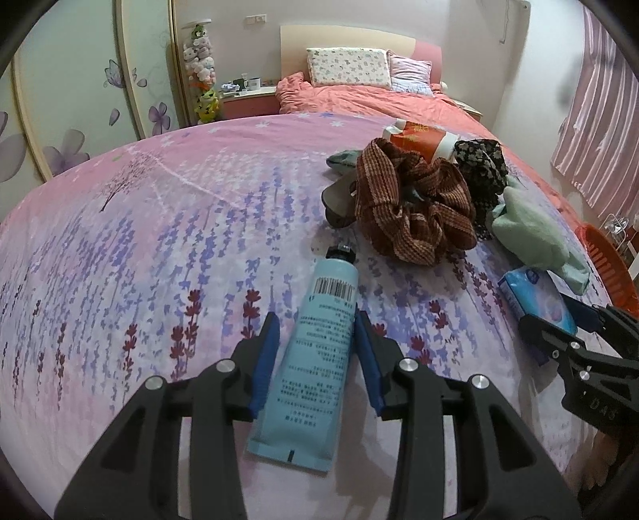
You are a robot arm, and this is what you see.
Of the spot at pixel column 493, row 119 and the spot at pixel column 233, row 152, the one sitting further away is the spot at pixel column 493, row 119.
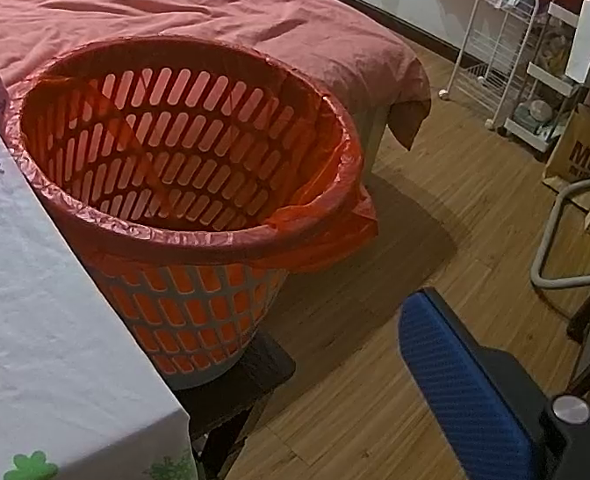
Of the spot at pixel column 297, row 140 and the spot at pixel column 412, row 34, the one sitting further away is the spot at pixel column 412, row 34.
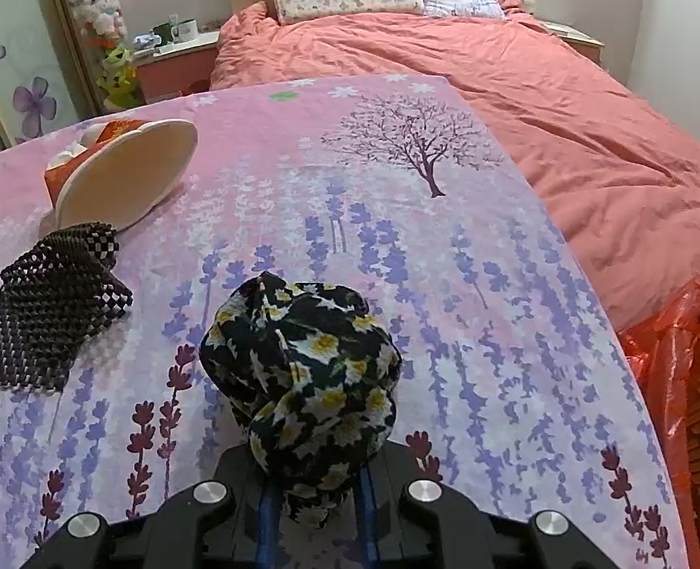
Of the spot at pixel column 480, row 28 and the spot at pixel column 459, row 241, the one sitting further away is the spot at pixel column 480, row 28.
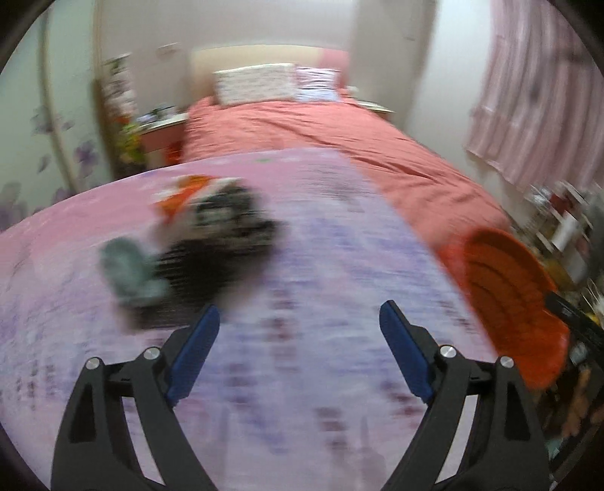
Of the spot at pixel column 495, row 237 and the spot at pixel column 215, row 269, the one sitting further away is the spot at pixel column 495, row 237.
